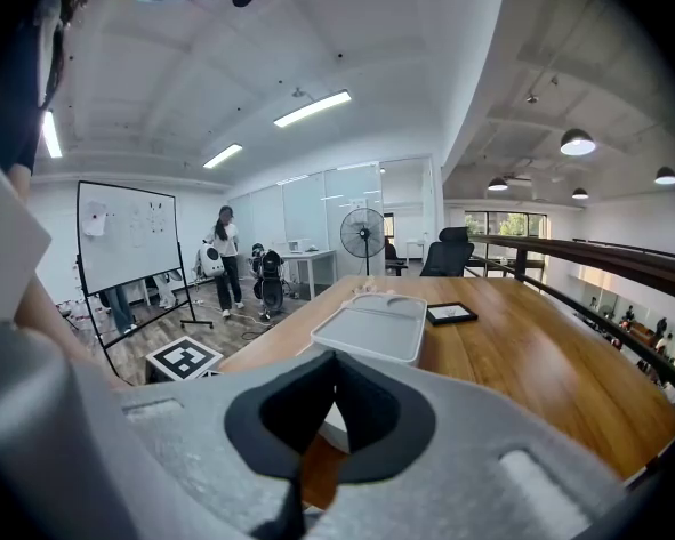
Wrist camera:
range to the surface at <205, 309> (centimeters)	249
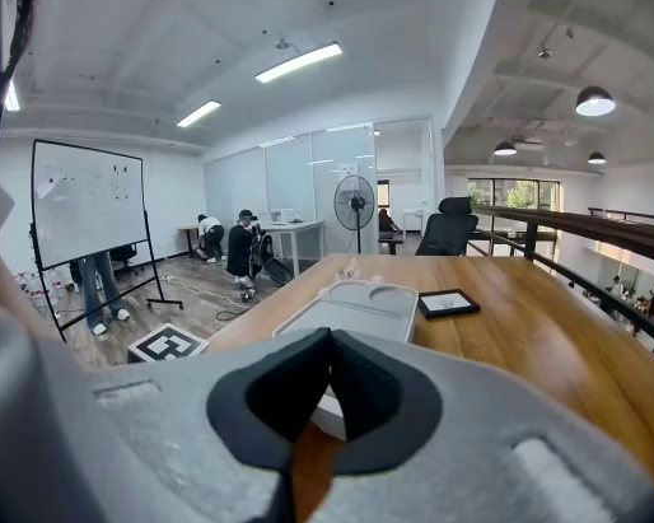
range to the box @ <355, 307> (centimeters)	37
